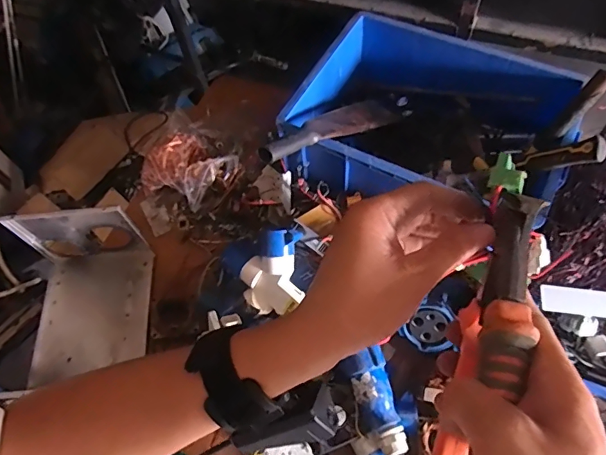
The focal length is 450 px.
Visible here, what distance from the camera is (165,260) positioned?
0.927 meters

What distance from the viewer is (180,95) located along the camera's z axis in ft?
5.086

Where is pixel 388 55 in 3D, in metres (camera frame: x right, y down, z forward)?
(0.187, -0.376, 0.995)

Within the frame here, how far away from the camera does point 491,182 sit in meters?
0.250

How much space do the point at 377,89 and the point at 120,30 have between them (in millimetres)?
1028

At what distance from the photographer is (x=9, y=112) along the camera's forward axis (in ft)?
5.276

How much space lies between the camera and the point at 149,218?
3.215ft

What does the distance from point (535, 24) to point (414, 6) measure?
9.41 inches

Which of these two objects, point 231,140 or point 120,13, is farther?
point 120,13

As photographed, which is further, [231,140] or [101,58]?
[101,58]

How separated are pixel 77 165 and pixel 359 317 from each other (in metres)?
1.352

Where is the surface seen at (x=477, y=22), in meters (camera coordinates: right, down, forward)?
(0.352, -0.413, 0.919)

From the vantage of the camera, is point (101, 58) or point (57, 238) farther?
point (101, 58)

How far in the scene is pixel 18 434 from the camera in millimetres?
274

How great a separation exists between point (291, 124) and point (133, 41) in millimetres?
1038

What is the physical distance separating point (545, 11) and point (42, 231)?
102.4cm

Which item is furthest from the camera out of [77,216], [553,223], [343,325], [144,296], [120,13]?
[120,13]

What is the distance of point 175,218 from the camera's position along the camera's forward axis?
0.967 meters

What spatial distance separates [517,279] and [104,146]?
4.616ft

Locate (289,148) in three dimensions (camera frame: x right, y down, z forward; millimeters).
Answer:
(-22, -129, 749)

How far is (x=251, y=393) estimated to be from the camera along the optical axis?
0.261m

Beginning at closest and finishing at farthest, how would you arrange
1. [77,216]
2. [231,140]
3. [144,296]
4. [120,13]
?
[77,216]
[144,296]
[231,140]
[120,13]

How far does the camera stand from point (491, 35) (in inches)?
36.65
